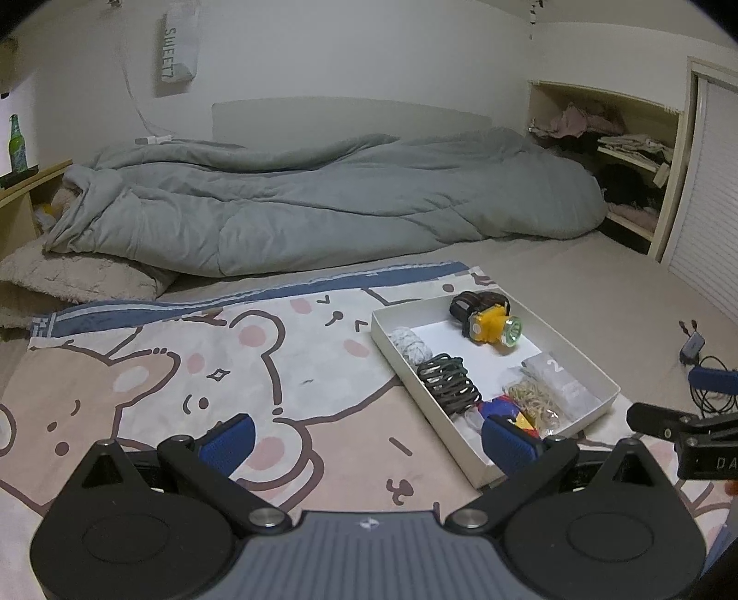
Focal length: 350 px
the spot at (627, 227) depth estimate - 104.6 cm
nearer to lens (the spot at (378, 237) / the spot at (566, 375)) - The spot at (566, 375)
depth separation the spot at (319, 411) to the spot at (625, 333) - 20.3 cm
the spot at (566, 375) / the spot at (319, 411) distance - 36.9 cm
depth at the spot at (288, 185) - 80.5 cm
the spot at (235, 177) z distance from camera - 80.6 cm
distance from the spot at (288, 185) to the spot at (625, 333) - 89.4 cm
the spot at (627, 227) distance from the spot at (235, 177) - 139.6 cm
